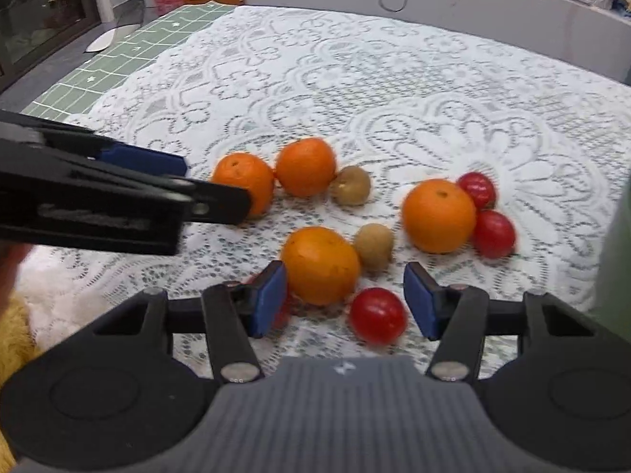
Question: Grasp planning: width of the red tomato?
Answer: approx. 3.2 centimetres

